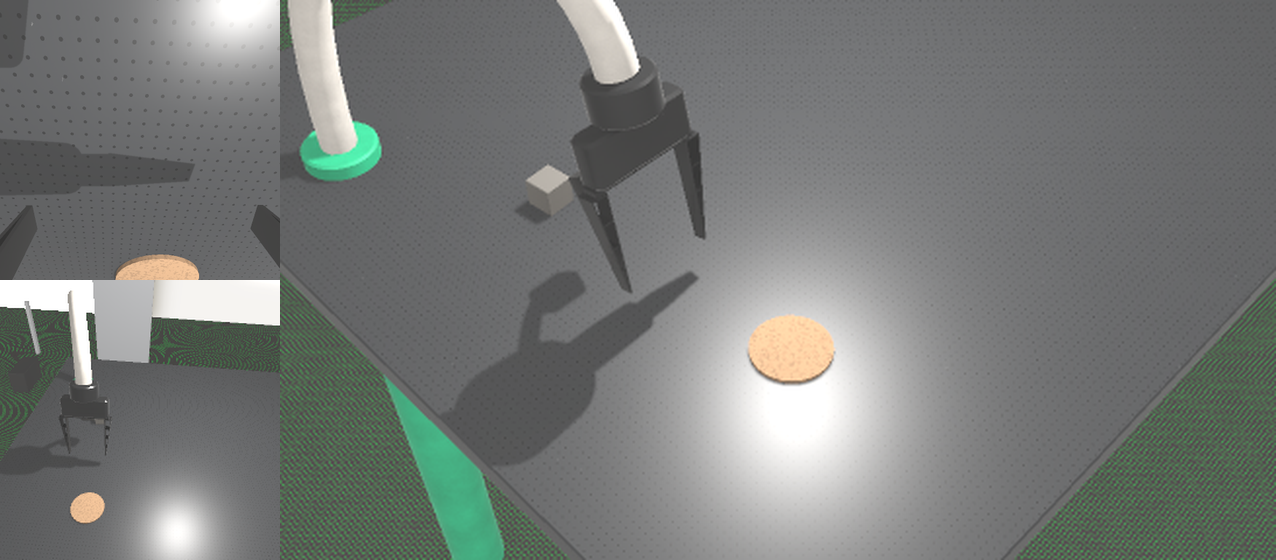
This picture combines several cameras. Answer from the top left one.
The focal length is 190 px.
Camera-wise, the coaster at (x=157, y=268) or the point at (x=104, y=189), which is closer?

The point at (x=104, y=189).

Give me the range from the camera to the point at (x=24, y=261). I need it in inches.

7.3in.

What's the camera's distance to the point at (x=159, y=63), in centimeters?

9.4cm.

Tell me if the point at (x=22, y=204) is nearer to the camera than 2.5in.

No.

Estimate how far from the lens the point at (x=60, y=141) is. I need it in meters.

0.113m.

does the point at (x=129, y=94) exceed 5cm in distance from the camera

Yes.

